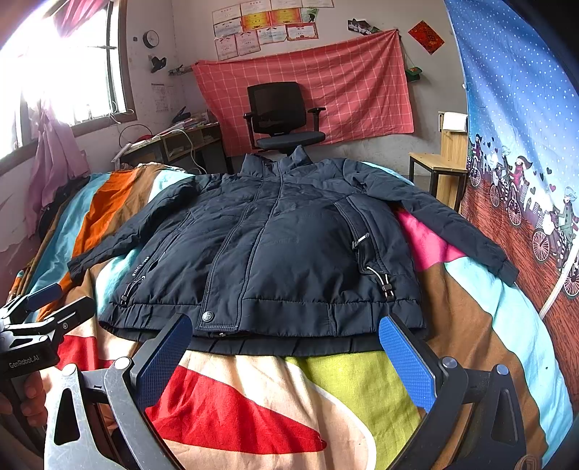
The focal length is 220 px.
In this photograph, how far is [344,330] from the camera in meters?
0.225

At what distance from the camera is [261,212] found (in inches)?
17.04

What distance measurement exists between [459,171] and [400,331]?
1.200m

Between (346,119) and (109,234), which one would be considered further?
(346,119)

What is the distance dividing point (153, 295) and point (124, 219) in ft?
1.687

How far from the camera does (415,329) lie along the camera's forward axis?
0.212m

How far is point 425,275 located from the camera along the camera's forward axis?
29.7cm

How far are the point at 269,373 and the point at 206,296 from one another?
0.405ft

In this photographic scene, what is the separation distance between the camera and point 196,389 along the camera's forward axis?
196mm

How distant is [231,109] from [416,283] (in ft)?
6.656

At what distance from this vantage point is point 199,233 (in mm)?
361

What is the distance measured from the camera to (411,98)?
1.491 m

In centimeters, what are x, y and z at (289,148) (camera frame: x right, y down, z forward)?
(2.0, -69.8, 140.1)

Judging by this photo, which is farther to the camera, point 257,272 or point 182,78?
point 182,78

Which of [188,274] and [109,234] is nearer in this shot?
[188,274]

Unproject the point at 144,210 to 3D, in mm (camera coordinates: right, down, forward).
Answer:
(-415, -119, 548)

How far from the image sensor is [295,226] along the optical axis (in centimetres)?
32.6
